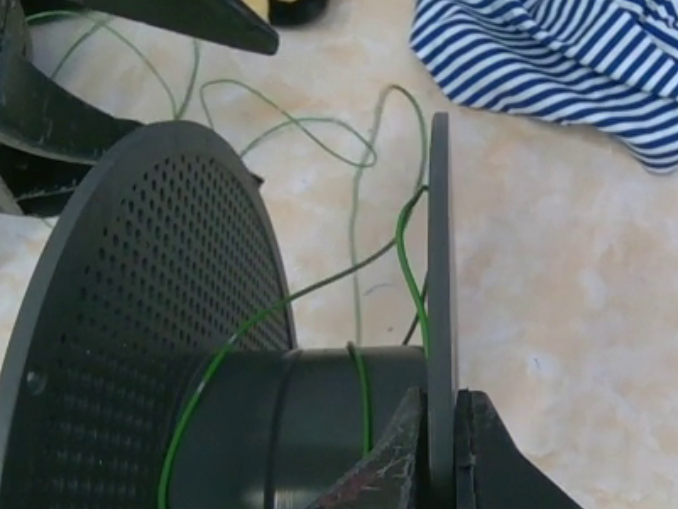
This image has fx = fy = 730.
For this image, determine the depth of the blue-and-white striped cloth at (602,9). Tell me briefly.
Maybe 42.7 centimetres.
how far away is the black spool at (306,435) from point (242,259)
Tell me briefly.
5.7 centimetres or so.
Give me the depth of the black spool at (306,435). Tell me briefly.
16.6 centimetres from the camera.
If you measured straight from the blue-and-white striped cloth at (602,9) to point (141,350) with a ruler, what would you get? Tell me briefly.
About 37.3 centimetres, straight-line.
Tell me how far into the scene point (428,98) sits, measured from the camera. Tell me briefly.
49.1 centimetres or so.
